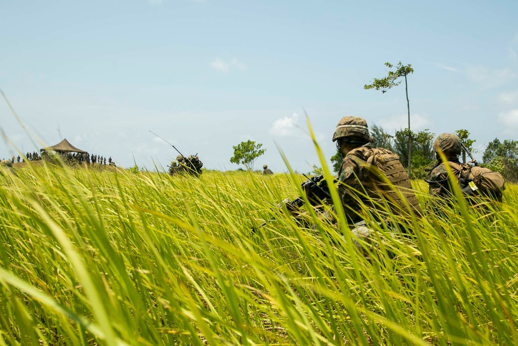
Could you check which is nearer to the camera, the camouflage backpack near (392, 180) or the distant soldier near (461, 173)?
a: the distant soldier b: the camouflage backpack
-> b
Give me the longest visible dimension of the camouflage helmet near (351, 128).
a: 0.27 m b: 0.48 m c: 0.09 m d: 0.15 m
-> a
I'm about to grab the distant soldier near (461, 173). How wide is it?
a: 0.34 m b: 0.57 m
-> b
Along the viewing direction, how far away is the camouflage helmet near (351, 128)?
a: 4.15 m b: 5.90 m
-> a
